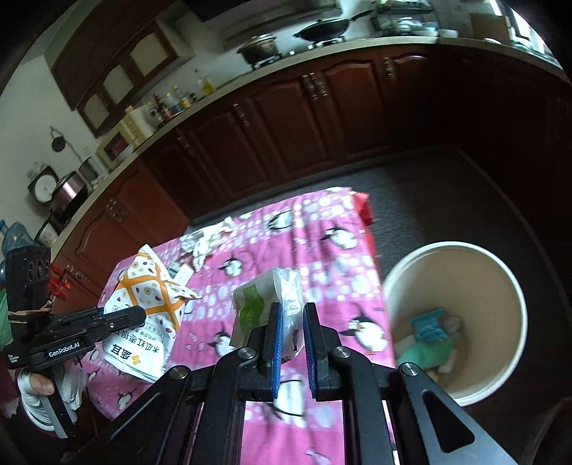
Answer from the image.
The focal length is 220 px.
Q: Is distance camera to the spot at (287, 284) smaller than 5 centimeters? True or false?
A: False
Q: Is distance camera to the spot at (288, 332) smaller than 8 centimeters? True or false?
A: False
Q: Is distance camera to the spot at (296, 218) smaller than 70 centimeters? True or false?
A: True
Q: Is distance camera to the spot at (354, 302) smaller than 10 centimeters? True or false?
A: False
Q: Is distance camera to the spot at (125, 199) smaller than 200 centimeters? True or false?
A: True
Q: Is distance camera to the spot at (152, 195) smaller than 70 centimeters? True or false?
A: False
